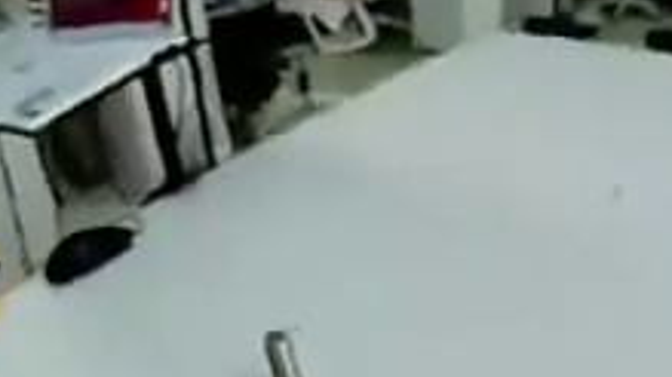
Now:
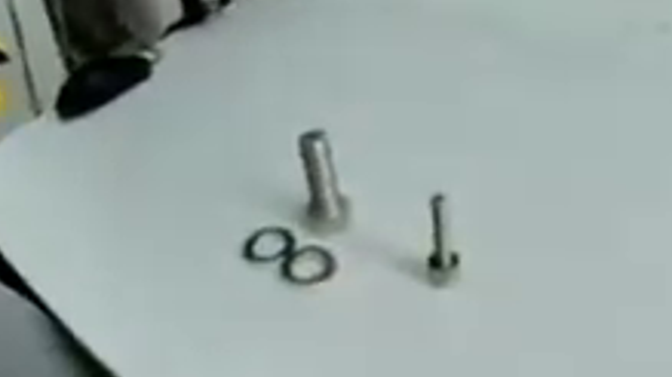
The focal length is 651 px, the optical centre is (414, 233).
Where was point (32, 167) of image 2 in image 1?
[25, 332]
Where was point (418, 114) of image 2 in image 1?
[379, 298]
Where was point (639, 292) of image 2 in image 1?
out of view
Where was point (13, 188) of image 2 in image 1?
[9, 352]
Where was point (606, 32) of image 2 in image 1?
[558, 201]
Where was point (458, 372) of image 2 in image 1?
out of view
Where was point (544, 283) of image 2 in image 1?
out of view
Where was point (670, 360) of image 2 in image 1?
out of view
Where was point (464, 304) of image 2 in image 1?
out of view
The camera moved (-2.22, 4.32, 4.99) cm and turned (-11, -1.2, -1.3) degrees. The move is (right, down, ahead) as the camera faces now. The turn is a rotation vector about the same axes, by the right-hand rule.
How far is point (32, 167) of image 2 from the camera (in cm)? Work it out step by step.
Match in image 1: (25, 332)
Lens distortion: too large to triangulate
Depth ≈ 53.2 cm
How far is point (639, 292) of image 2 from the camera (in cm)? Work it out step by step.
Match in image 1: out of view, so can't triangulate
Depth ≈ 36.2 cm
